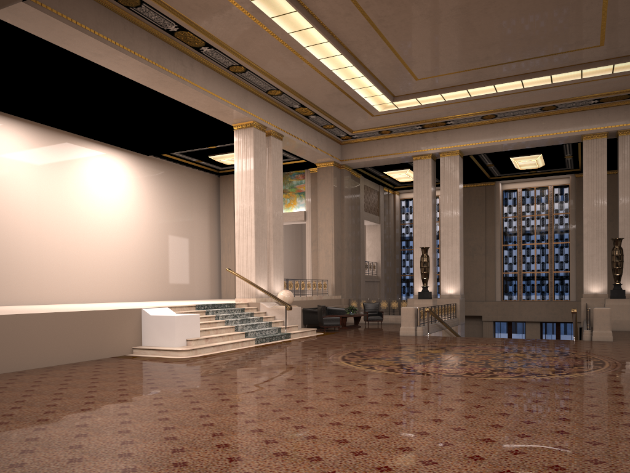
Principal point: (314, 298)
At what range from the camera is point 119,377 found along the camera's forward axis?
329 inches

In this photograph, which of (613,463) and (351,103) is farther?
(351,103)

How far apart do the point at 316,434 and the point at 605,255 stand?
53.1 ft

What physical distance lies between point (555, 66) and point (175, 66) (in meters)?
10.2

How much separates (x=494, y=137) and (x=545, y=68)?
13.2 feet

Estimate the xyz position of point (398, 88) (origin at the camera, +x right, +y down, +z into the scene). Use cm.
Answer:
(256, -641, 1654)

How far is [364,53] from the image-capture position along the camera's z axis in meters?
14.1

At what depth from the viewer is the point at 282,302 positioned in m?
15.0

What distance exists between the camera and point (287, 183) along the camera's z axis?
75.6 ft

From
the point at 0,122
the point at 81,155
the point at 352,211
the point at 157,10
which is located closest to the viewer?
the point at 157,10

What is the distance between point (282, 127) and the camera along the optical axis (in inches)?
688

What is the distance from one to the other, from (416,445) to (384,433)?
17.9 inches

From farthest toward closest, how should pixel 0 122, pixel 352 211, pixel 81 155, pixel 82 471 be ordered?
pixel 352 211 → pixel 81 155 → pixel 0 122 → pixel 82 471

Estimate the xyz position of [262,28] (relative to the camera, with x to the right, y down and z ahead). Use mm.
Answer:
(-1204, -6178, 12409)

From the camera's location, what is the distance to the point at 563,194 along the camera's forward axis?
983 inches

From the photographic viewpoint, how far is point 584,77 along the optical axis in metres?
15.5

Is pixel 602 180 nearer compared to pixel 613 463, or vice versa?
pixel 613 463

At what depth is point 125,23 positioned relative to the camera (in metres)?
11.5

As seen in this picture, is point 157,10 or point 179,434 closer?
point 179,434

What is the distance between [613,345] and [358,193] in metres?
13.6

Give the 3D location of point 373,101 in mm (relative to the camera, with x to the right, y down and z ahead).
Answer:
(1854, -6290, 17282)

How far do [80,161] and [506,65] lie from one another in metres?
13.2

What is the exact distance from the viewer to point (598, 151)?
17802mm
